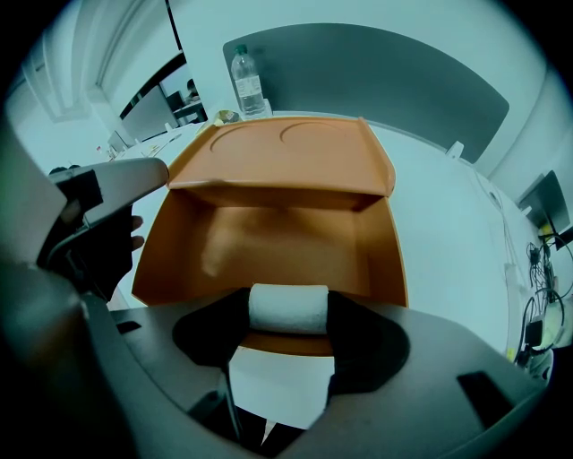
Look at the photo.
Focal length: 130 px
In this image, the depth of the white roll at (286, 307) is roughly 86 millimetres.
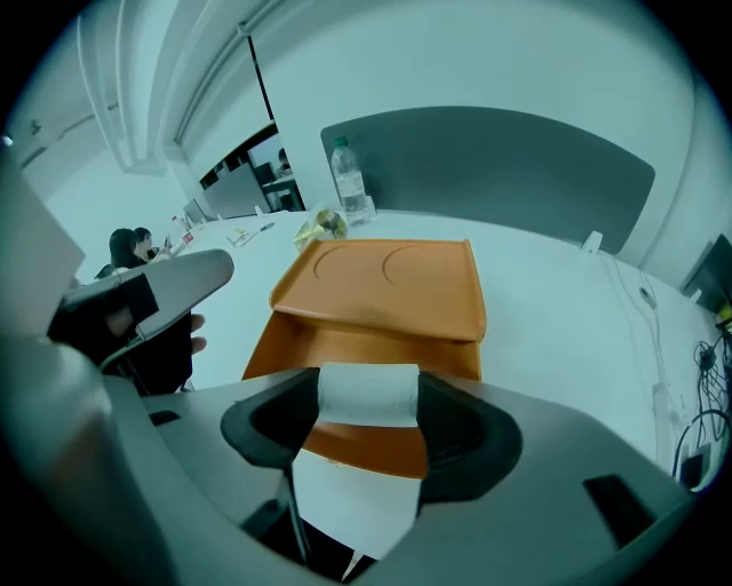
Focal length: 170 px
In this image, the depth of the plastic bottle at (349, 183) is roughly 380 millimetres.
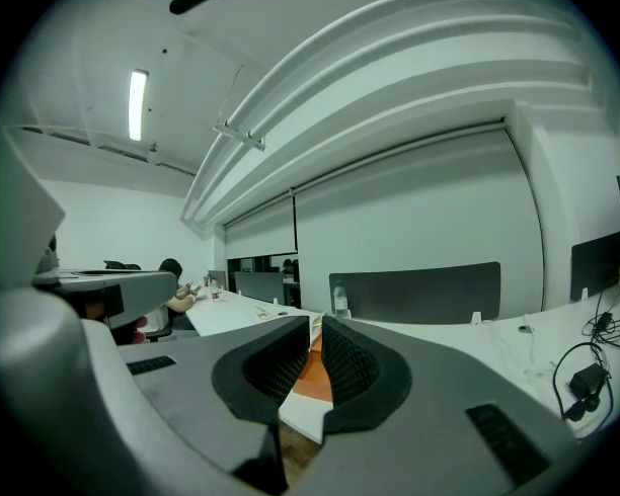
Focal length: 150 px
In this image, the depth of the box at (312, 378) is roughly 378 millimetres.
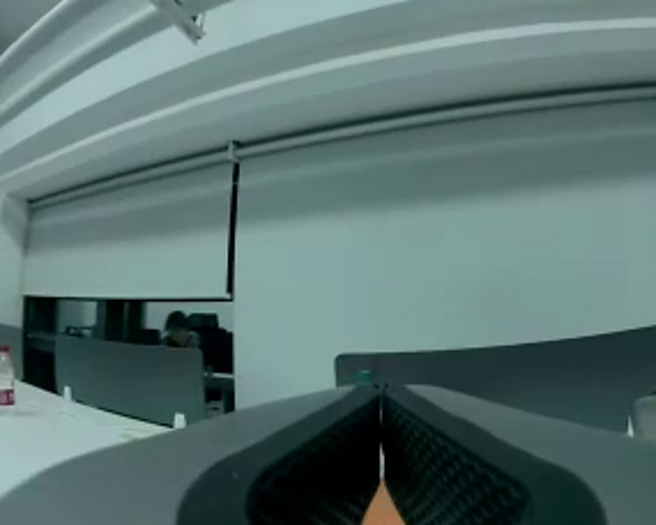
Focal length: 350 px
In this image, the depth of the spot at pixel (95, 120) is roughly 1521 millimetres.
